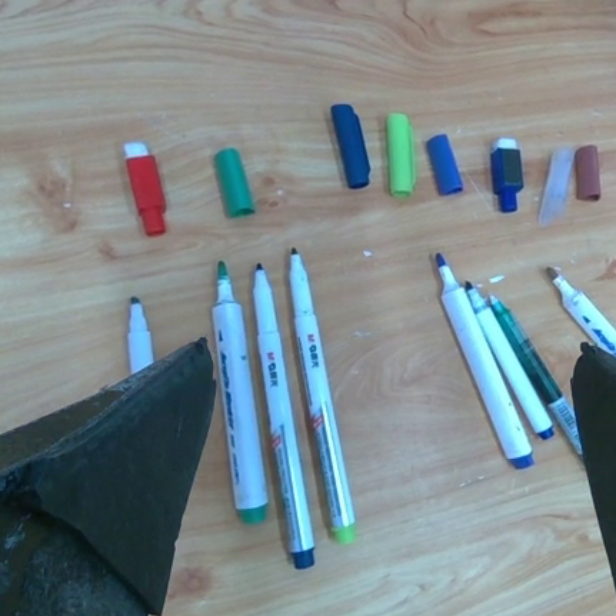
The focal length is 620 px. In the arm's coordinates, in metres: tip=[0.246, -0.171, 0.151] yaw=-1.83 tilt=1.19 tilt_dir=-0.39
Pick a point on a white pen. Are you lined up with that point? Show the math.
White pen: pixel (492, 388)
Where the gripper would land if lowered vertically: (299, 406)
Gap right in the image: about 0.091 m
Gap up in the image: about 0.011 m
Image right, in the arm's axes = (cos(yaw), sin(yaw)) = (cos(-1.83), sin(-1.83)) = (-0.256, -0.967)
Image up, in the arm's axes = (-sin(yaw), cos(yaw)) = (0.967, -0.256)
Move = gap right * image right + gap up * image up = 0.091 * (-0.256, -0.967) + 0.011 * (0.967, -0.256) = (-0.013, -0.091) m
New position = tip + move = (0.246, -0.171) + (-0.013, -0.091) = (0.233, -0.262) m
Length of the move = sqrt((-0.013)^2 + (-0.091)^2) = 0.092 m
Lined up (within 0.02 m)? 0.092 >= 0.02, so no
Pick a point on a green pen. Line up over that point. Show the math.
Green pen: pixel (542, 379)
Where the gripper would land if lowered vertically: (299, 406)
Gap right in the image: about 0.120 m
Gap up in the image: about 0.017 m
Image right, in the arm's axes = (cos(yaw), sin(yaw)) = (cos(-1.83), sin(-1.83)) = (-0.256, -0.967)
Image up, in the arm's axes = (-sin(yaw), cos(yaw)) = (0.967, -0.256)
Move = gap right * image right + gap up * image up = 0.120 * (-0.256, -0.967) + 0.017 * (0.967, -0.256) = (-0.014, -0.120) m
New position = tip + move = (0.246, -0.171) + (-0.014, -0.120) = (0.232, -0.291) m
Length of the move = sqrt((-0.014)^2 + (-0.120)^2) = 0.121 m
Lined up to begin with (within 0.02 m)? 0.121 >= 0.02, so no
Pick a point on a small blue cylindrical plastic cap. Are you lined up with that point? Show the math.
Small blue cylindrical plastic cap: pixel (449, 186)
Where the gripper would land if lowered vertically: (299, 406)
Gap right in the image: about 0.069 m
Gap up in the image: about 0.112 m
Image right, in the arm's axes = (cos(yaw), sin(yaw)) = (cos(-1.83), sin(-1.83)) = (-0.256, -0.967)
Image up, in the arm's axes = (-sin(yaw), cos(yaw)) = (0.967, -0.256)
Move = gap right * image right + gap up * image up = 0.069 * (-0.256, -0.967) + 0.112 * (0.967, -0.256) = (0.091, -0.095) m
New position = tip + move = (0.246, -0.171) + (0.091, -0.095) = (0.337, -0.266) m
Length of the move = sqrt(0.091^2 + (-0.095)^2) = 0.132 m
Lined up (within 0.02 m)? 0.132 >= 0.02, so no
